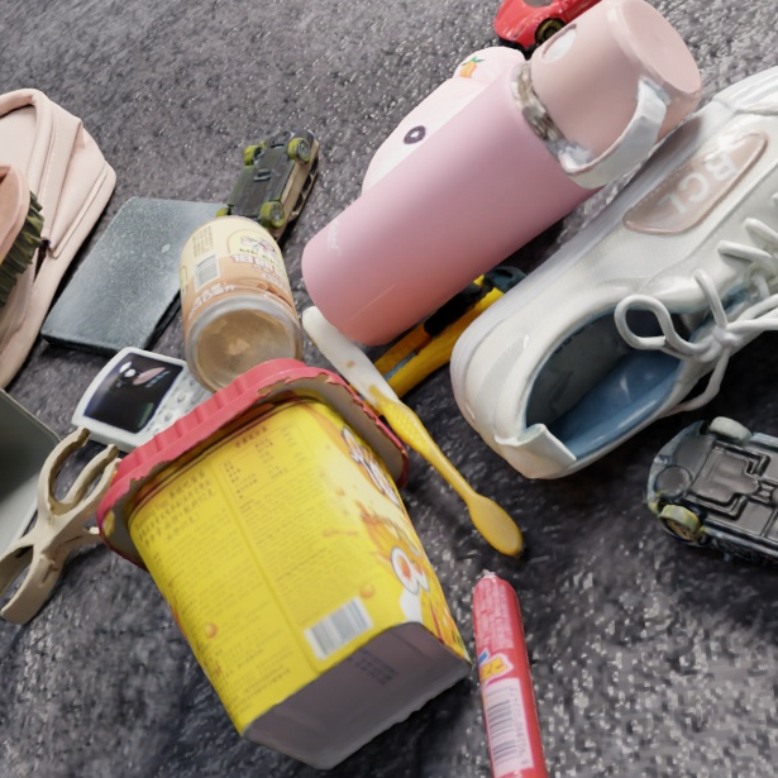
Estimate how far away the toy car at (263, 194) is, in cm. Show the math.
Edges: (313, 134), (272, 236)
Physical size ≈ 6.6 cm
Size in the image = √((313 − 272)² + (236 − 134)²) = 110 px
Focal length ≈ 1160 px
Depth = focal length × physical size ÷ size in the image = 1160 × 6.6 ÷ 110 = 69.6 cm
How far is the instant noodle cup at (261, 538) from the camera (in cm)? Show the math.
Edges: (196, 406), (411, 714)
Physical size ≈ 15.0 cm
Size in the image = √((411 − 196)² + (714 − 406)²) = 376 px
Depth = focal length × physical size ÷ size in the image = 1160 × 15.0 ÷ 376 = 46.3 cm
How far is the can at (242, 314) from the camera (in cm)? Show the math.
Edges: (224, 215), (224, 387)
Physical size ≈ 9.1 cm
Size in the image = 387 − 215 = 172 px
Depth = focal length × physical size ÷ size in the image = 1160 × 9.1 ÷ 172 = 61.4 cm
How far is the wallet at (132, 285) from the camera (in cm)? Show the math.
Edges: (171, 199), (91, 351)
Physical size ≈ 10.8 cm
Size in the image = √((171 − 91)² + (351 − 199)²) = 172 px
Depth = focal length × physical size ÷ size in the image = 1160 × 10.8 ÷ 172 = 72.8 cm
